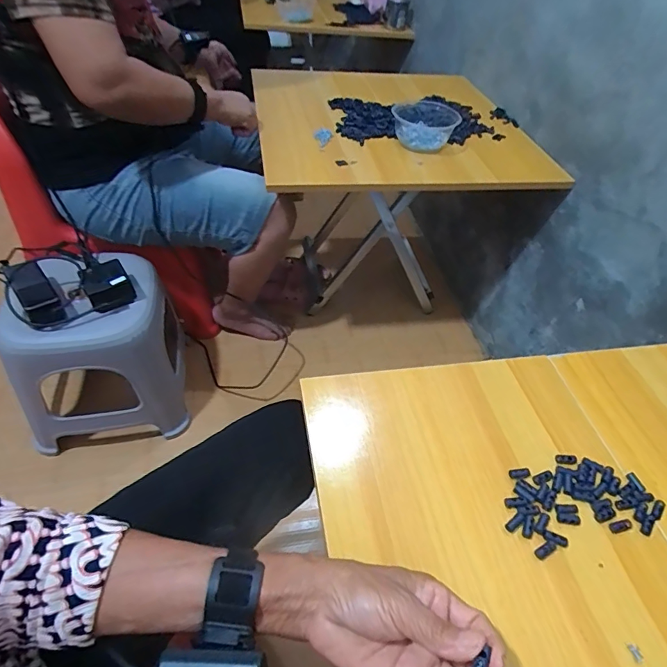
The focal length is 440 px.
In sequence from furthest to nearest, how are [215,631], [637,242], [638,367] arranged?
[637,242]
[638,367]
[215,631]

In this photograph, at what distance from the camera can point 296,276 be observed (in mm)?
1262

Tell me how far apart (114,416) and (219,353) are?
0.30 metres

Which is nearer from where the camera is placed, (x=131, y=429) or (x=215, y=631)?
(x=215, y=631)

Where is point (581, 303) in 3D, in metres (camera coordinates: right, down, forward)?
(0.486, -0.059, 0.856)

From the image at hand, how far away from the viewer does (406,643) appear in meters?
0.30

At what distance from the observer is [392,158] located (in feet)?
2.76

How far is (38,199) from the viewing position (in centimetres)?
91.5

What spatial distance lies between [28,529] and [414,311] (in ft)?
3.73

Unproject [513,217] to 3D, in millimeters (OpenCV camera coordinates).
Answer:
(478, -308, 1164)

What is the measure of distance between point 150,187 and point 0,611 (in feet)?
2.40

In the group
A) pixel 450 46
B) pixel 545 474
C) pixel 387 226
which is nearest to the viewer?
pixel 545 474

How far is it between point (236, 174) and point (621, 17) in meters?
0.71

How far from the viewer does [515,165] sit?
84.6 cm

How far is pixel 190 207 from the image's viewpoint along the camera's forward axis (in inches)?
33.40

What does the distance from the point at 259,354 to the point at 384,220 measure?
0.46m

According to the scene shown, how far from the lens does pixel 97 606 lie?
0.956ft

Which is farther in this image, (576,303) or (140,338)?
(576,303)

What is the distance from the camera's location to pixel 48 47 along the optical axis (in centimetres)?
65.0

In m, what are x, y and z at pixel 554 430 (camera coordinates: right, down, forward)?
(0.225, 0.099, 0.446)

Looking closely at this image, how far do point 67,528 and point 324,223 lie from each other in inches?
43.52

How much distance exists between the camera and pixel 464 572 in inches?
13.93

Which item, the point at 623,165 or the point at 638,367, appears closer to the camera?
the point at 638,367
